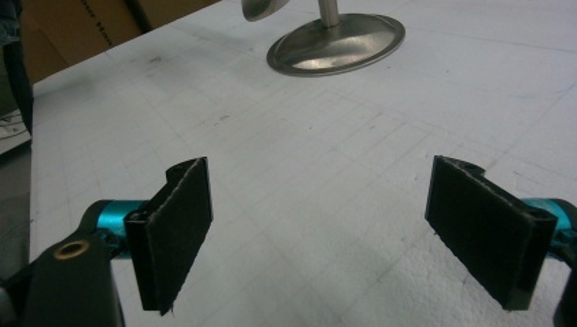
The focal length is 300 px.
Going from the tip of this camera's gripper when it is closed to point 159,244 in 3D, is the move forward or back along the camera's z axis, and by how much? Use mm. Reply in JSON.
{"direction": "back", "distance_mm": 45}

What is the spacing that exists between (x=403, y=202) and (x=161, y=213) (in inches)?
4.88

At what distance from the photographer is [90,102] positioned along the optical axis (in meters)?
0.36

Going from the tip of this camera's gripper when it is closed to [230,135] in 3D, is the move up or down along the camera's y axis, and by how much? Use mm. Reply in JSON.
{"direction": "up", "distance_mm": 28}

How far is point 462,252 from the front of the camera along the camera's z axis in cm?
8.3

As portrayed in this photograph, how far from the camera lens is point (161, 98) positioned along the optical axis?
1.050ft

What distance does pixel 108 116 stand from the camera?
31.9 centimetres

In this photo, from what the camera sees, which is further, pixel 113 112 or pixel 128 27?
pixel 128 27

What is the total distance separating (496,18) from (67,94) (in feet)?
1.70

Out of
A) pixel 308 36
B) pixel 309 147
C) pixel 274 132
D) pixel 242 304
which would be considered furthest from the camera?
pixel 308 36

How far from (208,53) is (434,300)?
37.5 centimetres

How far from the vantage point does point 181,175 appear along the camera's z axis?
0.277 ft

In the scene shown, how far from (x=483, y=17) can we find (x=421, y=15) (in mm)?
61

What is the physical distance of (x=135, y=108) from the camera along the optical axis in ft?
1.04

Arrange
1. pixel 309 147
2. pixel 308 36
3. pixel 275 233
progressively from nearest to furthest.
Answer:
pixel 275 233 < pixel 309 147 < pixel 308 36

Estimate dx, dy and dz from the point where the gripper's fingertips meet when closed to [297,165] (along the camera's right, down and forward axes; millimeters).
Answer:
(-3, -5, 81)

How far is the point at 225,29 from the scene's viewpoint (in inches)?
17.74

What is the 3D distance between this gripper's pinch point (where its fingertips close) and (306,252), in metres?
0.05

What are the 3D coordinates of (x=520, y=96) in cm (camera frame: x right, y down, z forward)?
(15.1, -4.3, 19.2)

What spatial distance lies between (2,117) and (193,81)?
7.487 feet

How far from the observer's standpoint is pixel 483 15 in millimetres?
287

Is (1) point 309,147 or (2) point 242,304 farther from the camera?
(1) point 309,147

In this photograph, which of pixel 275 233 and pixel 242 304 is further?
pixel 275 233

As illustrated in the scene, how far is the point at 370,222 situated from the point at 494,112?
11.4 centimetres

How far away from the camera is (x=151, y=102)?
0.32 meters

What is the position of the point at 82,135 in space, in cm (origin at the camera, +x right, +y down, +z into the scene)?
(-21.1, -2.8, 30.1)

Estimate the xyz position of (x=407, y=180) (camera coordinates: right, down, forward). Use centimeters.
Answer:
(6.6, 1.0, 16.4)
